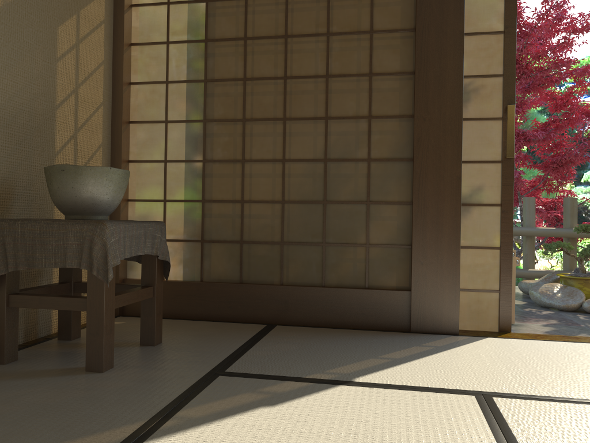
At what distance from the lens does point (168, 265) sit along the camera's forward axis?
2.48 metres

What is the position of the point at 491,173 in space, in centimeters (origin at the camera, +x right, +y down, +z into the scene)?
(114, -28, 297)

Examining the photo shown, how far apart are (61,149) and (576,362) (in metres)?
2.73

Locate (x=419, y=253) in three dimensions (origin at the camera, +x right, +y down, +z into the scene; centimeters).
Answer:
(69, 18, 285)

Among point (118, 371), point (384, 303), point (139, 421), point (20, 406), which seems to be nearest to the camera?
point (139, 421)

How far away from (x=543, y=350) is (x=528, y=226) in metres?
3.16

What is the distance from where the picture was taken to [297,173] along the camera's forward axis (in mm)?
3076

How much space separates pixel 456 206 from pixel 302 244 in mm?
909

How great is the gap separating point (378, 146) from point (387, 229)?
0.49 m

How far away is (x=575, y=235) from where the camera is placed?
5.17 metres

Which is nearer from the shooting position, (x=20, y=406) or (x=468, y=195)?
(x=20, y=406)

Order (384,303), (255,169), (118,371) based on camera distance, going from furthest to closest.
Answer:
(255,169) > (384,303) > (118,371)

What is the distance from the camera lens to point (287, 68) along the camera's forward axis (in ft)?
10.1

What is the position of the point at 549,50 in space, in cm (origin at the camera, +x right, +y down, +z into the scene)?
(254, -170, 509)

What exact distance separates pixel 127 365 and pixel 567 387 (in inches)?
67.5

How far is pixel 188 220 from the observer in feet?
10.5

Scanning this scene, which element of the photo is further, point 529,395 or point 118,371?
point 118,371

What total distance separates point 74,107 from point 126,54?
60cm

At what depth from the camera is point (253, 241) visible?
3.13 metres

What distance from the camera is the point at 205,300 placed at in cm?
313

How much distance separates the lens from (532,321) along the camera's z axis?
3.82 metres

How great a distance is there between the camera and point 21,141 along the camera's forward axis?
2439mm

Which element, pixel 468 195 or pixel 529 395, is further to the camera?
pixel 468 195
